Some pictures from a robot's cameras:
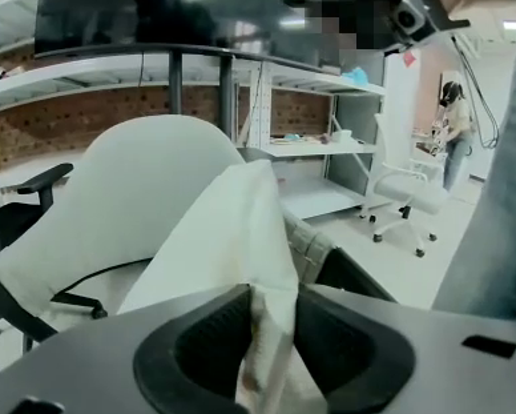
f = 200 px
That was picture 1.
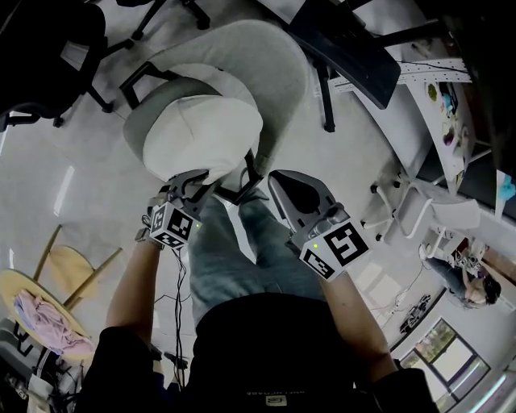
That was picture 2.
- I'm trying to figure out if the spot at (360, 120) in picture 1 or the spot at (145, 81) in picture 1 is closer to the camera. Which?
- The spot at (145, 81) in picture 1.
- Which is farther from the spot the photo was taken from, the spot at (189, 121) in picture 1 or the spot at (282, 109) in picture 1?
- The spot at (282, 109) in picture 1.
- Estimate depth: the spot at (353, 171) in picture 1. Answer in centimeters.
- Approx. 164.3 cm.
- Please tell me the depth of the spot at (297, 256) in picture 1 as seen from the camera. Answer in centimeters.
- Approx. 26.5 cm.
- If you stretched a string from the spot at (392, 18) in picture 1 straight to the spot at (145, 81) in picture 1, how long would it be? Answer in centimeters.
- Approx. 143.4 cm.
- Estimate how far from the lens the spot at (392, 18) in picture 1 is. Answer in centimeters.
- Approx. 11.7 cm.
